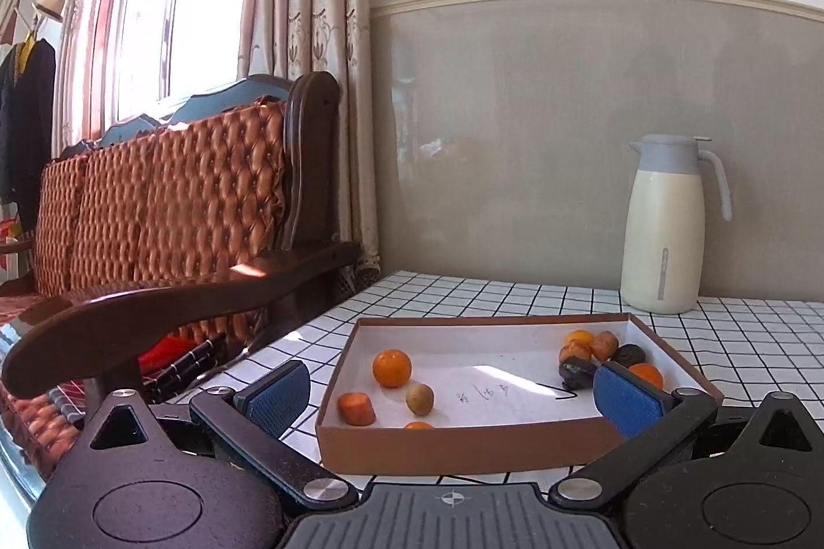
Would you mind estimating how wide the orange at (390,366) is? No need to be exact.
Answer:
0.04 meters
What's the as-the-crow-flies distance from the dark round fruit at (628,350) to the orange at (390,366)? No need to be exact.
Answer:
0.26 meters
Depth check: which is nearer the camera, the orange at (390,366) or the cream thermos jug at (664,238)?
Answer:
The orange
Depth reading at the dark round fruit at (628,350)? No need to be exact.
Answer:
0.44 meters
